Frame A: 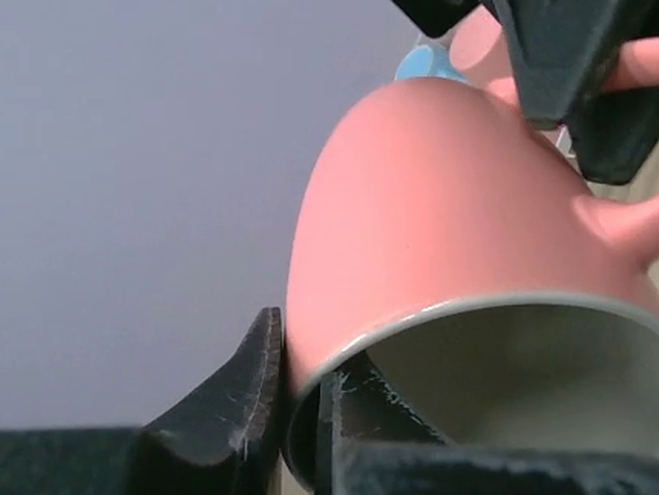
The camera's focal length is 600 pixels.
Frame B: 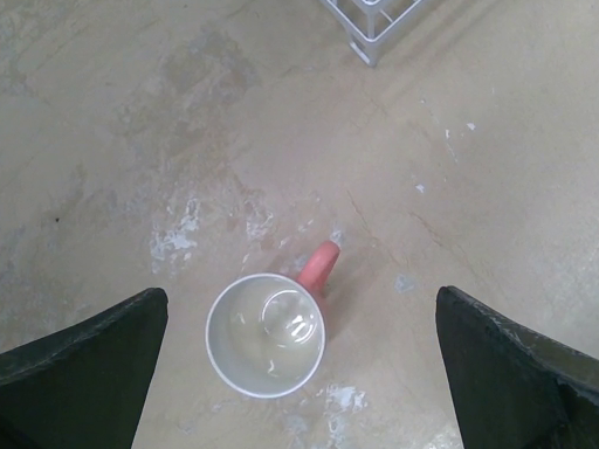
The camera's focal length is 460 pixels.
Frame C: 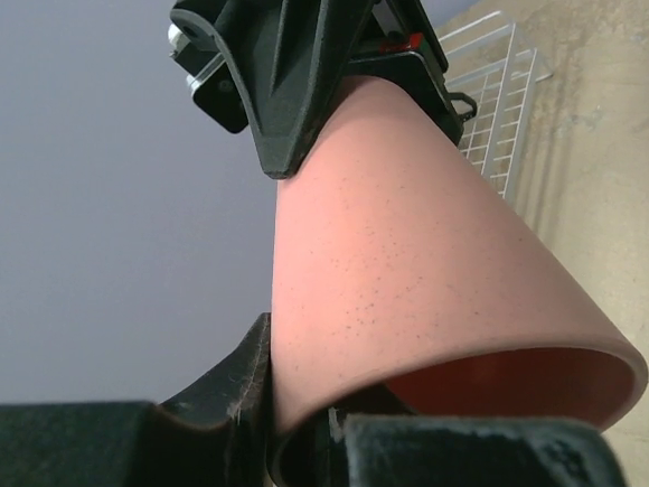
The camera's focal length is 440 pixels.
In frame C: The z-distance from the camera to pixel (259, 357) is 10.3 cm.
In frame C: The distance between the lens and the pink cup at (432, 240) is 9.2 cm.
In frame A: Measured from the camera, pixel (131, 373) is 71.3 cm away.
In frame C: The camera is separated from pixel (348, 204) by 10.8 cm.
